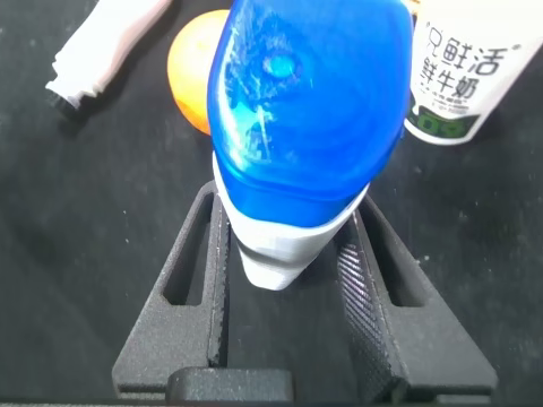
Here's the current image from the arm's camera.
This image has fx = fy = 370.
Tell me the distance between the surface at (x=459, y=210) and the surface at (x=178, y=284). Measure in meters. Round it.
about 0.19 meters
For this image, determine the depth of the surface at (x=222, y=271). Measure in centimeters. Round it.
about 9 centimeters
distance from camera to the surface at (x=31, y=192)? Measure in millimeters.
about 284 millimeters
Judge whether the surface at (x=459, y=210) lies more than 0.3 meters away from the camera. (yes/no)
no
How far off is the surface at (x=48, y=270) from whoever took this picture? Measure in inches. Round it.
about 10 inches
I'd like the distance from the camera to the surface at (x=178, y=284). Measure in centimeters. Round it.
about 9 centimeters
